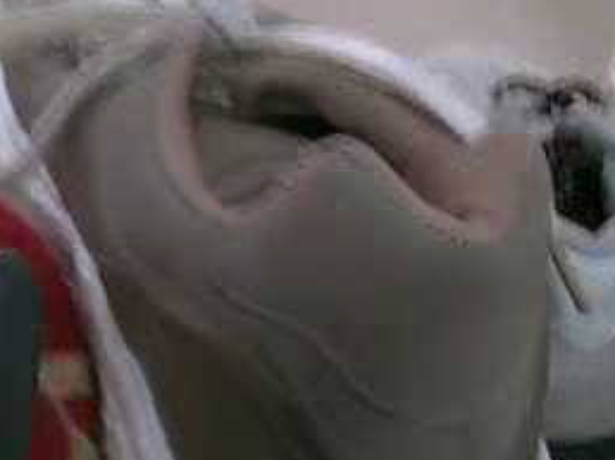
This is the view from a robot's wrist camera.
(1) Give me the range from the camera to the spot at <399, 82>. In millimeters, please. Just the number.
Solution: 153
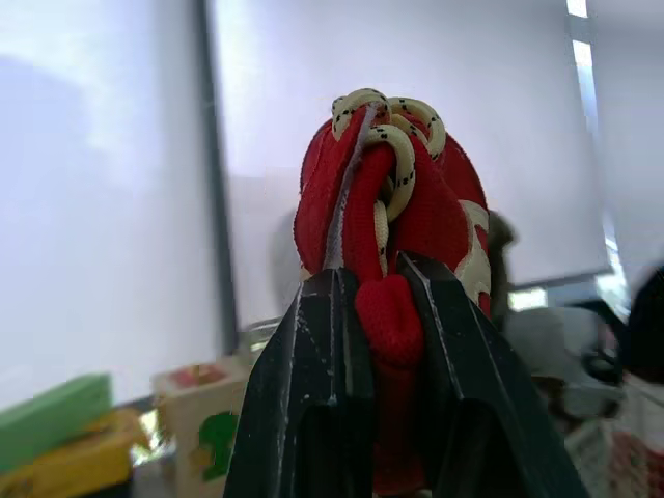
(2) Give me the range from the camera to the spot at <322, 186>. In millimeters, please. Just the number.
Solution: 99
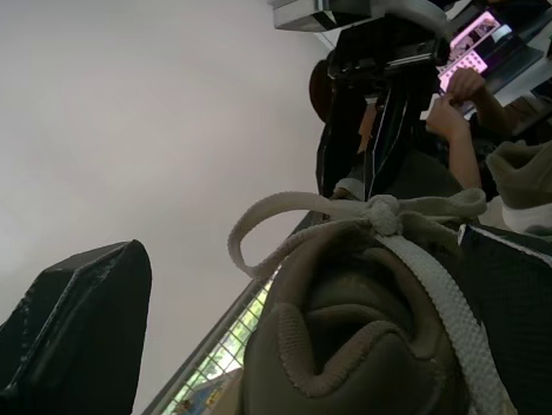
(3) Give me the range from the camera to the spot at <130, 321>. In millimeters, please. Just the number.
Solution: 83
